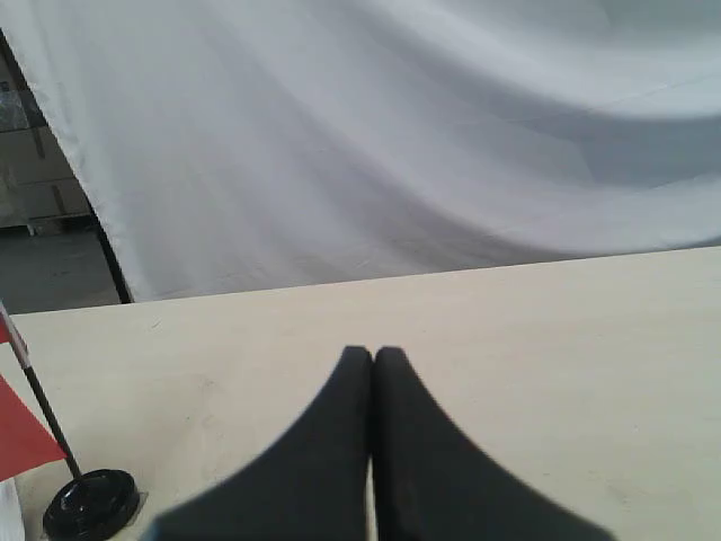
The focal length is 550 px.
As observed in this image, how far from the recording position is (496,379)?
484 mm

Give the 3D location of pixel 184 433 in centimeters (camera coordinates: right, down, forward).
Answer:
(-15.1, 15.9, 48.2)

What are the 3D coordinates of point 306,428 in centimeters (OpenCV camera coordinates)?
(-0.8, 2.6, 8.2)

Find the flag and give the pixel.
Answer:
(21, 433)

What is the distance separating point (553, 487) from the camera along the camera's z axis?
0.370 m

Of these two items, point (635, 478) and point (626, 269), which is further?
point (626, 269)

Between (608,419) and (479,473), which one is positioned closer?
(479,473)

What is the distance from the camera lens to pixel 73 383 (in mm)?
583

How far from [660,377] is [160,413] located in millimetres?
433

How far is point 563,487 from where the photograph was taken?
369 mm

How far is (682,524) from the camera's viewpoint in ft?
1.085

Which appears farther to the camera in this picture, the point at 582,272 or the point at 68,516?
the point at 582,272

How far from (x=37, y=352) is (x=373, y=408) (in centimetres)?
68.4

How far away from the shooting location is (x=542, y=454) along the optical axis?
0.397 m

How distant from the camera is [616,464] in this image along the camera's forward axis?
380 millimetres

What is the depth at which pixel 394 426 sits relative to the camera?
8.4cm

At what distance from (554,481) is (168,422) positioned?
1.071ft

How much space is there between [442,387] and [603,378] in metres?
0.132
